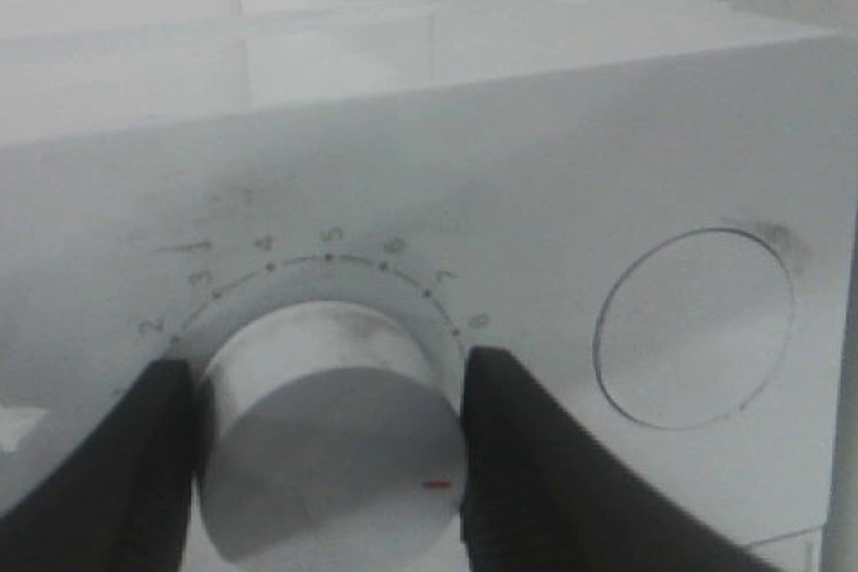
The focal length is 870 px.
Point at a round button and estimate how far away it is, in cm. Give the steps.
Position in the image: (699, 329)
Edges: (607, 399), (780, 260)
Apparent span = √((780 - 607)² + (399 - 260)²) = 222 px
Actual span ≈ 3.5 cm
Depth = focal length × actual span / apparent span = 870 × 3.5 / 222 = 13.7 cm
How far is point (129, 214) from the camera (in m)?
0.114
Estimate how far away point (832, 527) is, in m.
0.169
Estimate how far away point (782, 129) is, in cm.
13.1
